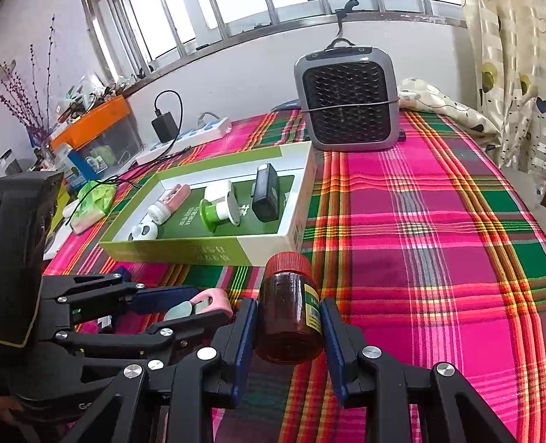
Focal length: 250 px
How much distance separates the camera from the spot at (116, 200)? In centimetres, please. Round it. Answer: roughly 43 cm
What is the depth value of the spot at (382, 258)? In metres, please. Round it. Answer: roughly 0.17 m
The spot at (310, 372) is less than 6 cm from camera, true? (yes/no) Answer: no
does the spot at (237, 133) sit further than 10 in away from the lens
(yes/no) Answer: yes
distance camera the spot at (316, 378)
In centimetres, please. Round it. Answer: roughly 12 cm
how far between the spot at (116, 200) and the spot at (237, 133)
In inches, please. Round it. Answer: roughly 11 in
